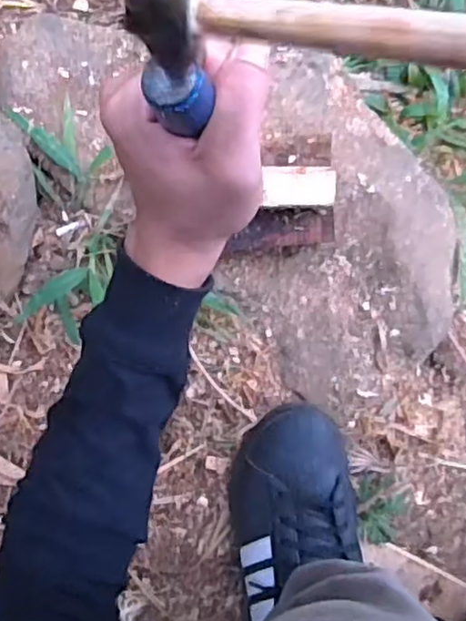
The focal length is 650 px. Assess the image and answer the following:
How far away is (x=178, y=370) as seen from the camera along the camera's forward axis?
0.363 metres

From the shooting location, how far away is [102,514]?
1.208ft

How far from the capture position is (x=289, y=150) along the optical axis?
1.595 feet

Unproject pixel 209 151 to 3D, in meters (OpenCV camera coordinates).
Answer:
(-0.010, -0.066, 0.267)

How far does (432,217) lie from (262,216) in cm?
18.1

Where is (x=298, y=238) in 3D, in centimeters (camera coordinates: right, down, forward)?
(4.9, -5.6, 50.3)

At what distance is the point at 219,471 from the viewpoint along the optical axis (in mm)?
585

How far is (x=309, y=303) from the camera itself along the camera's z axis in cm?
55.1

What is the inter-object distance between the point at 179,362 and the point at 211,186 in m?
0.120

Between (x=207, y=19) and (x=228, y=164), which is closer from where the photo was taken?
(x=207, y=19)

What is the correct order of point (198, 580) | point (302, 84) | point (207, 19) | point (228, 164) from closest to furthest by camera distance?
point (207, 19), point (228, 164), point (302, 84), point (198, 580)

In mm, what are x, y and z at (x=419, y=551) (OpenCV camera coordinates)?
(175, 229, 650)

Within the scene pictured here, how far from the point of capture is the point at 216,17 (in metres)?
0.180

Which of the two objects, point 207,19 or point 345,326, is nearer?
point 207,19

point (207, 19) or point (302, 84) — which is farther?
point (302, 84)

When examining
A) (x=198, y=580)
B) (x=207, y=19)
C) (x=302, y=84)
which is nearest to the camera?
(x=207, y=19)

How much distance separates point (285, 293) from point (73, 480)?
0.256m

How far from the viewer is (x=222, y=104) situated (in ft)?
0.838

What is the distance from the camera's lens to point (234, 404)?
1.854 feet

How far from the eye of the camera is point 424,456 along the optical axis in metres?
0.652

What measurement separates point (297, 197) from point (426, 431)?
0.983ft

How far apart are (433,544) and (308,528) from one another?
0.176m

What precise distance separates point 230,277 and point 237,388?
98mm
